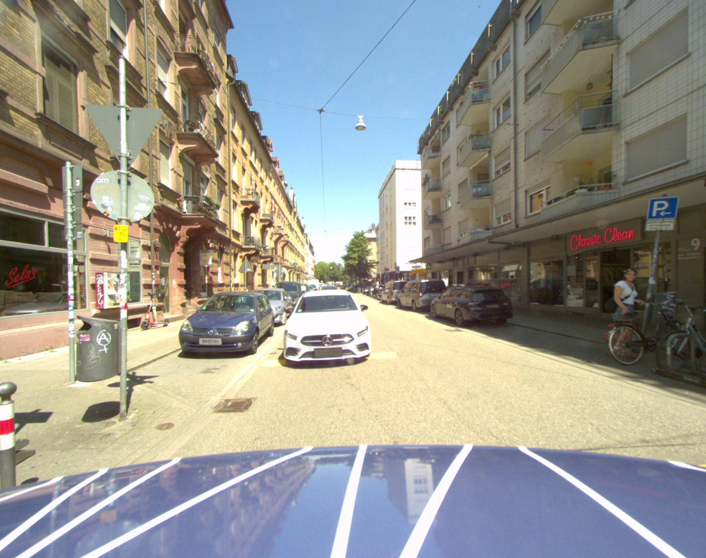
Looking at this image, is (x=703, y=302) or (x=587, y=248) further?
(x=587, y=248)

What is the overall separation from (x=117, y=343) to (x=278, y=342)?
14.3 ft

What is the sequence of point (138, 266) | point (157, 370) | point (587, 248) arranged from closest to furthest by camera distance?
point (157, 370) → point (138, 266) → point (587, 248)

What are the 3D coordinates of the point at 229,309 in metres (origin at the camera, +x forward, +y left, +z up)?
(8.60, 3.35, -0.84)

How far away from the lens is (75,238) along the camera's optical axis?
8395 mm

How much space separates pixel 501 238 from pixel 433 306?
4.73 m

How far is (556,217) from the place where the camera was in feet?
38.6

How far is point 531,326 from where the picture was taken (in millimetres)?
10678

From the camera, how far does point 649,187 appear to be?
29.5ft

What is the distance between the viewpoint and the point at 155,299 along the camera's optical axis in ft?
36.6

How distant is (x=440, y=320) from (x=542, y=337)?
476 centimetres

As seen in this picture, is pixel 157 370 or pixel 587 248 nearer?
pixel 157 370

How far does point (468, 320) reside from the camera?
10.7 metres

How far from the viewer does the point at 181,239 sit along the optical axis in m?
13.6

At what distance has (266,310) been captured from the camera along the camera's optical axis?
8.66 meters

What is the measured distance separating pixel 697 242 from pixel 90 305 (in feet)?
54.9

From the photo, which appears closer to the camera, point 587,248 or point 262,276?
point 587,248

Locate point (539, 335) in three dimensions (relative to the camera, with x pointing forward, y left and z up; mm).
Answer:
(9242, -5740, -1753)

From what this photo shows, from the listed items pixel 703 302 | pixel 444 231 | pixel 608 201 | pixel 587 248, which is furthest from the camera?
pixel 444 231

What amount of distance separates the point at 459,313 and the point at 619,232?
589 centimetres

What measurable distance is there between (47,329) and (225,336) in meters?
4.42

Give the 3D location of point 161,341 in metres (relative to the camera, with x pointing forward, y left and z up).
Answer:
(9.08, 5.49, -1.82)

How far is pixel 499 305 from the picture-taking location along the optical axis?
10087 millimetres
